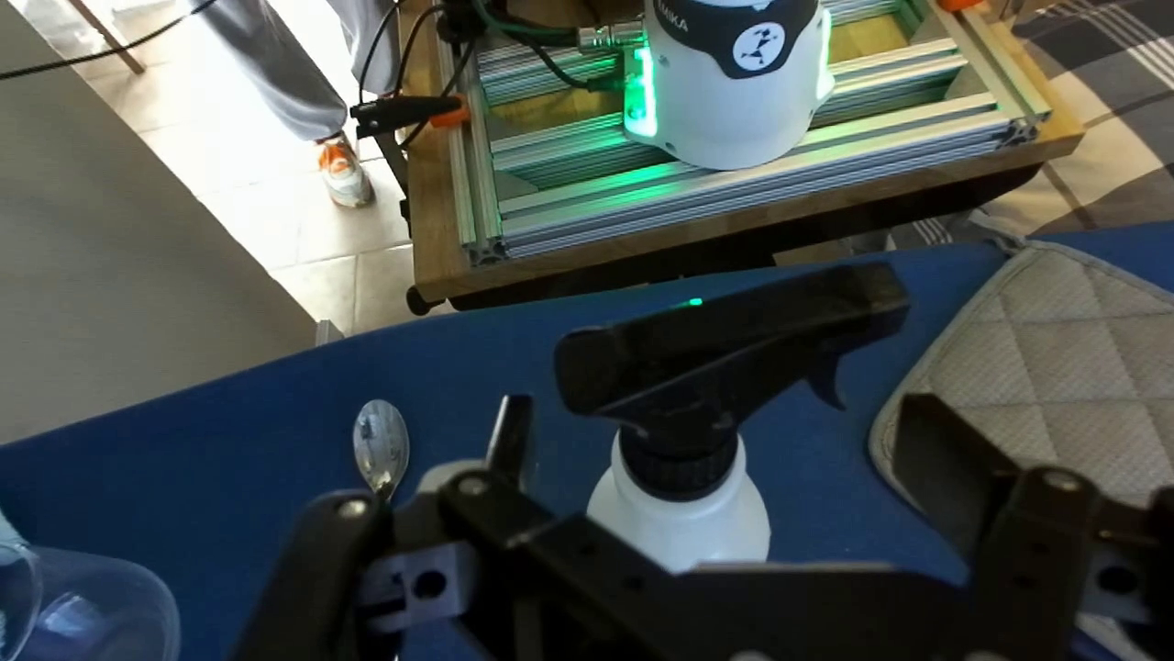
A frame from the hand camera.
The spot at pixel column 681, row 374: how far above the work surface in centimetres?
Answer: 25.0 cm
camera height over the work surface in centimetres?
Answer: 37.9 cm
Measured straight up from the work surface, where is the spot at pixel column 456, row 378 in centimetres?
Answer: 0.0 cm
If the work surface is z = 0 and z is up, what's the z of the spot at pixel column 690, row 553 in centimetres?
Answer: 16.5 cm
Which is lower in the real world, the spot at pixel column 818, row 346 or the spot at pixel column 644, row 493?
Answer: the spot at pixel column 644, row 493
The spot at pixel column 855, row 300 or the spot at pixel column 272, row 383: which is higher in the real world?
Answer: the spot at pixel column 855, row 300
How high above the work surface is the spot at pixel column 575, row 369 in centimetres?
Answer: 25.0 cm
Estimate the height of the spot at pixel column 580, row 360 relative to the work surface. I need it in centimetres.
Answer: 25.1 cm
